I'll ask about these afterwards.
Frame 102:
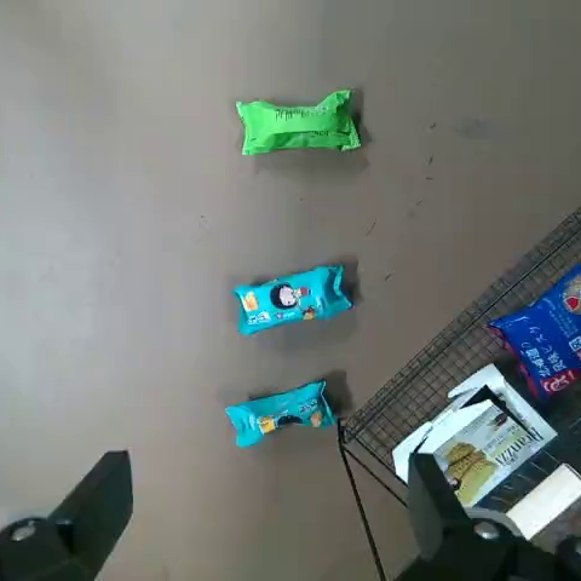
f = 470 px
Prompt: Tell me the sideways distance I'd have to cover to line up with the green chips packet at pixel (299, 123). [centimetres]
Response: 0.7 cm to the right.

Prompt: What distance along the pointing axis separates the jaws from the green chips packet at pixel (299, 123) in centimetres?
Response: About 33.4 cm.

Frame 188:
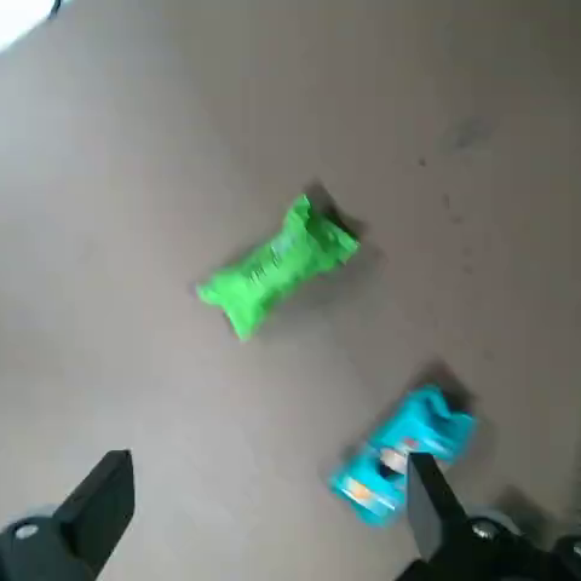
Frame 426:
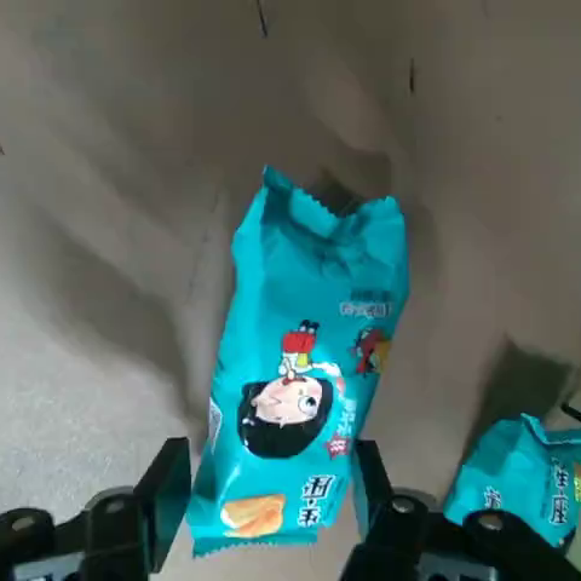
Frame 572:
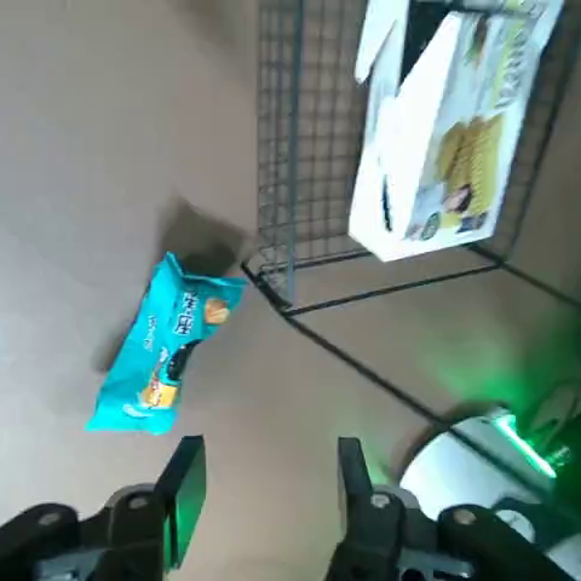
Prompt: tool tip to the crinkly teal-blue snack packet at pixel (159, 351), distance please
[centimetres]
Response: About 12.9 cm.

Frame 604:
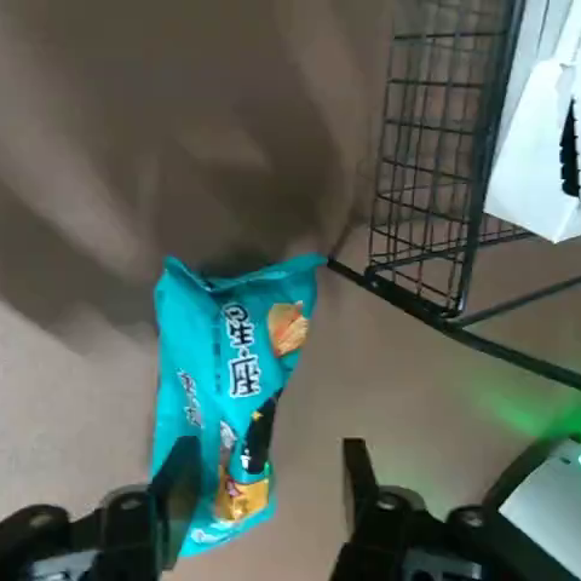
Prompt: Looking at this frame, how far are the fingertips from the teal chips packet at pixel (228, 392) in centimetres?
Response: About 3.6 cm.

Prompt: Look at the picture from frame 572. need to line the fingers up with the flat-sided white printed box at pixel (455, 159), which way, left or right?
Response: Right.

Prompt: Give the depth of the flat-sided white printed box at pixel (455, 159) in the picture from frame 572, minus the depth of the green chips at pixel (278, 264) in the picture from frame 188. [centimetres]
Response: -8.6 cm.

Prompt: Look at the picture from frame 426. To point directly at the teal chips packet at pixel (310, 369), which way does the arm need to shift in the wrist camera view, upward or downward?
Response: Up.

